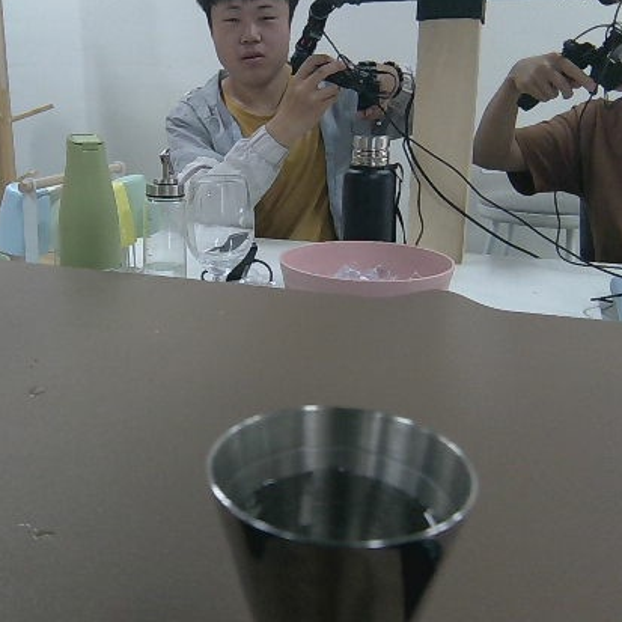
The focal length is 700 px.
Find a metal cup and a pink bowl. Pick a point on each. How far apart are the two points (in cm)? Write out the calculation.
Metal cup: at (342, 508), depth ≈ 14.4 cm
Pink bowl: at (399, 268), depth ≈ 86.6 cm
Gap across the image ≈ 18.0 cm
Depth gap = 86.6 − 14.4 = 72.2 cm
Straight-line distance = √(gap across the image² + depth gap²) = √(18.0² + 72.2²) = 74.4 cm
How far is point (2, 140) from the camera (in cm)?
118.1
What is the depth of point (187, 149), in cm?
148.9
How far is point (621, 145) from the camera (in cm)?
144.0
